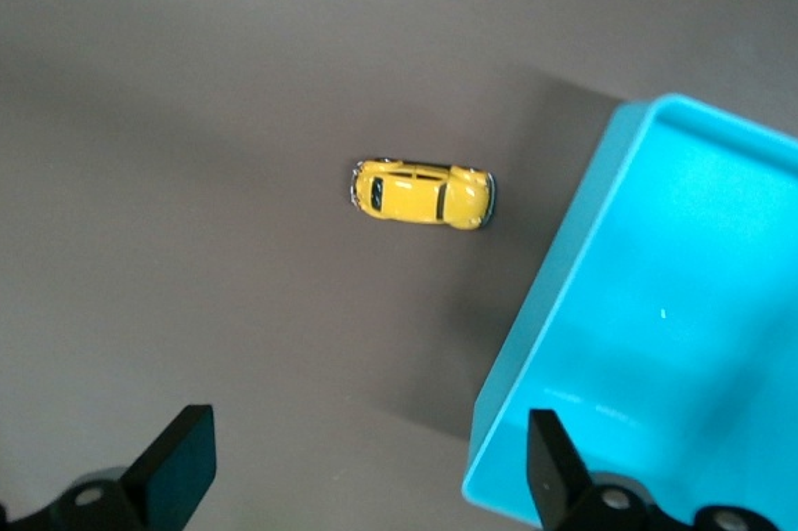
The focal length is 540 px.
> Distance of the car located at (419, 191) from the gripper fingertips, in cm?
That's about 26.1 centimetres.
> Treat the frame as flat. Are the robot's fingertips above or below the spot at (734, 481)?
The robot's fingertips appear above the spot at (734, 481) in the frame.
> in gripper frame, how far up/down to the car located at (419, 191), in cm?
Go 5.7 centimetres up.
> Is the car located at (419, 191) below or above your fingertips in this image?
In the image, the car located at (419, 191) is above the fingertips.
